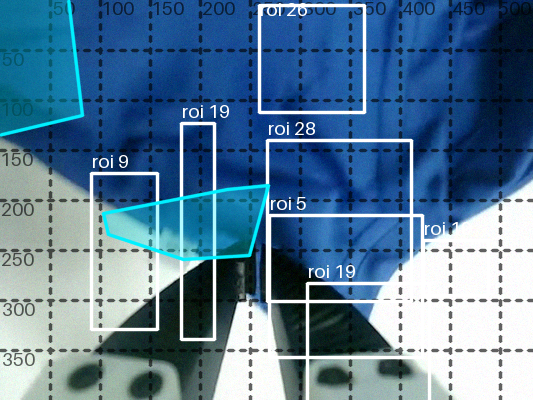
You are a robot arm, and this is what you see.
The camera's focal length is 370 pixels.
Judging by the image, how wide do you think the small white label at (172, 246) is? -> The small white label at (172, 246): about 0.016m.
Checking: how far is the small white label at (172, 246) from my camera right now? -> Roughly 0.155m from the viewpoint.
